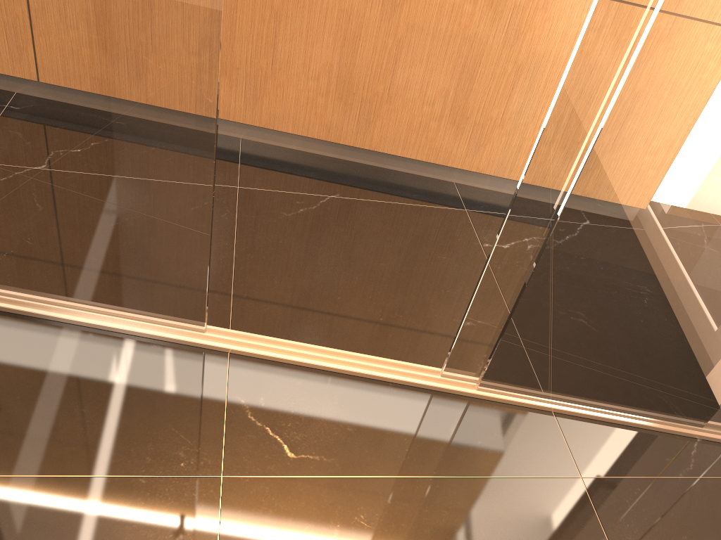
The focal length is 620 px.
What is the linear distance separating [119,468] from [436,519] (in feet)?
2.63

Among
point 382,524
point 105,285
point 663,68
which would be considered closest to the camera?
point 663,68

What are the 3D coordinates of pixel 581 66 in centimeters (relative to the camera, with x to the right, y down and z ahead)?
(47, -43, 132)

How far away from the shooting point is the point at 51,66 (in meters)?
1.40

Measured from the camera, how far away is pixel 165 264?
5.69ft

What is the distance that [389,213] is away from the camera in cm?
264

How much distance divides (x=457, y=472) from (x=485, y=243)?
1.15 meters

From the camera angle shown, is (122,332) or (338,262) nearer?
(122,332)

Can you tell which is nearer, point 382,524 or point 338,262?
point 382,524

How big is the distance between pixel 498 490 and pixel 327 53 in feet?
5.90

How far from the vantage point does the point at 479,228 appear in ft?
8.81

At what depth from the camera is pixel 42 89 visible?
1.44 metres

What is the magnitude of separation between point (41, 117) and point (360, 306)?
3.69 feet

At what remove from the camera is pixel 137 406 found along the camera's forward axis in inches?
65.9

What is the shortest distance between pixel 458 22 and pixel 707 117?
1.33 m

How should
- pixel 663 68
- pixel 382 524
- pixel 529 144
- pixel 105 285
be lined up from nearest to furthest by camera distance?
pixel 663 68 < pixel 382 524 < pixel 105 285 < pixel 529 144

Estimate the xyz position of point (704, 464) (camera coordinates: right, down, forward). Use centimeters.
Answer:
(105, 59, 191)

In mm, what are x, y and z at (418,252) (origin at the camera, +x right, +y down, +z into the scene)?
(229, -68, 2465)

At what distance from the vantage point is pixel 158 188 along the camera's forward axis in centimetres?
158

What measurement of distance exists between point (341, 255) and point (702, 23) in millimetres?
1418

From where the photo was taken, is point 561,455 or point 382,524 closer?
point 382,524

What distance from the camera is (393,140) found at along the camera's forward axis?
2787 mm

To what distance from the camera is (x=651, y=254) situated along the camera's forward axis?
157 centimetres
